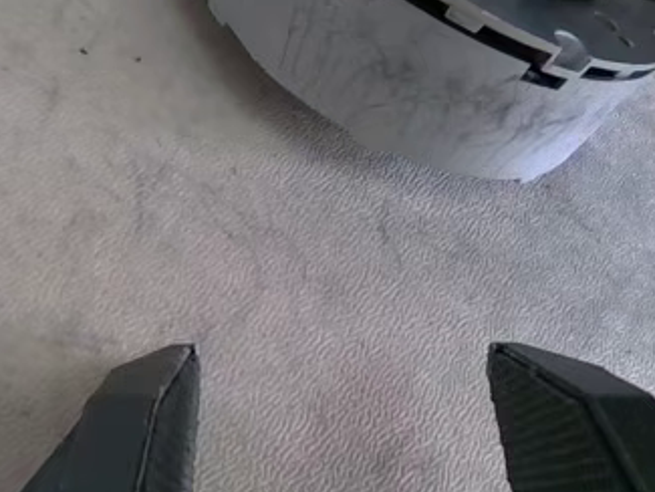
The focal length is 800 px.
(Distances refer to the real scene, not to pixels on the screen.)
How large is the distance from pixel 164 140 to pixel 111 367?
0.042 meters

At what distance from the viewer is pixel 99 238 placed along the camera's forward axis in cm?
11.0

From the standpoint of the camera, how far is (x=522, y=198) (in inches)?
6.42

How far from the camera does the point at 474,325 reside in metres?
0.136

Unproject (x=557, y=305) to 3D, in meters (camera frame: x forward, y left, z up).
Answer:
(0.149, -0.042, -0.011)

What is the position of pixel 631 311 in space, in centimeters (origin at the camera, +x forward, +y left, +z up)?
(15.9, -5.9, -1.3)

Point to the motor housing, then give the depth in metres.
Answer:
[396,33], 0.125 metres

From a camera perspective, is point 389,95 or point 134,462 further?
point 389,95

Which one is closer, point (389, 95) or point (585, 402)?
point (585, 402)

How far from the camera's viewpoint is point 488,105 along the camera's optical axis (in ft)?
0.436

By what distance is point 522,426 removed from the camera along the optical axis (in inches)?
4.05

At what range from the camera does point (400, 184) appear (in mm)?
148

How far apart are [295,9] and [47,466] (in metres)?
0.084

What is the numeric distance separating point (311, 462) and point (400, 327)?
0.030 m

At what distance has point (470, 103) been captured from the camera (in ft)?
0.436

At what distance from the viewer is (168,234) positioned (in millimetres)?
116

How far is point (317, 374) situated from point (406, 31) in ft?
0.176

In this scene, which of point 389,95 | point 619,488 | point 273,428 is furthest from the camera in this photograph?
point 389,95
